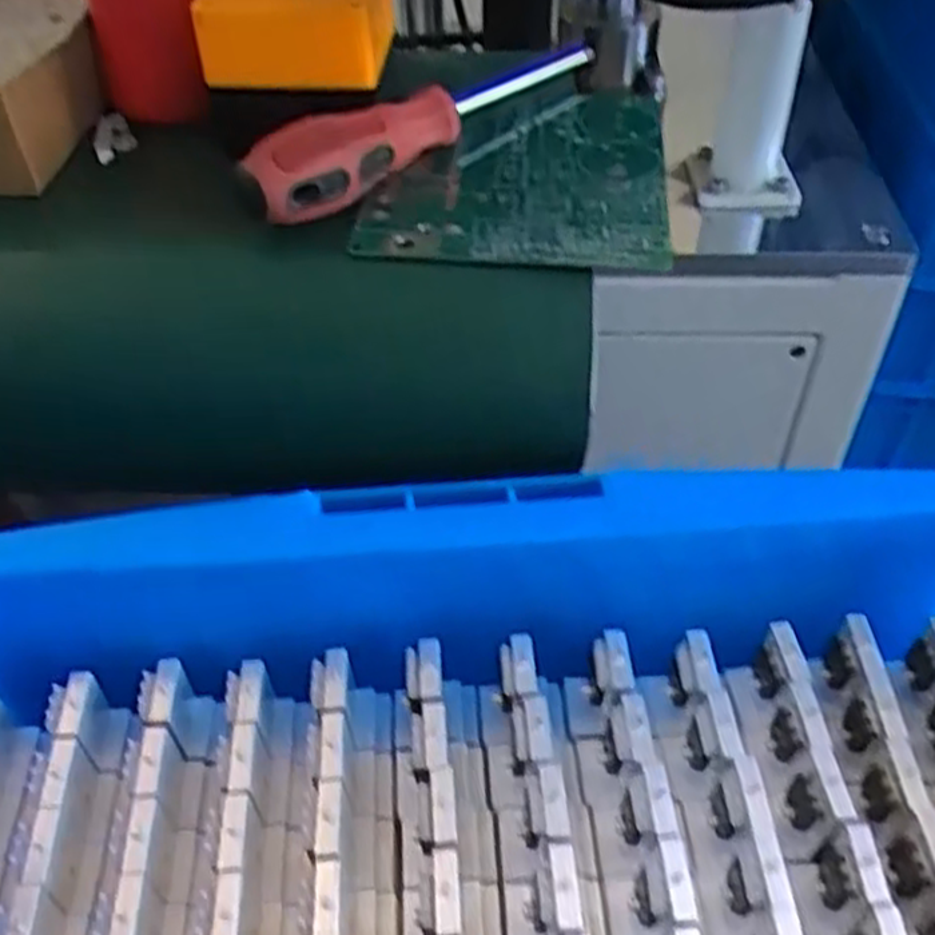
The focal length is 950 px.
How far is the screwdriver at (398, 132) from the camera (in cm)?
41.7
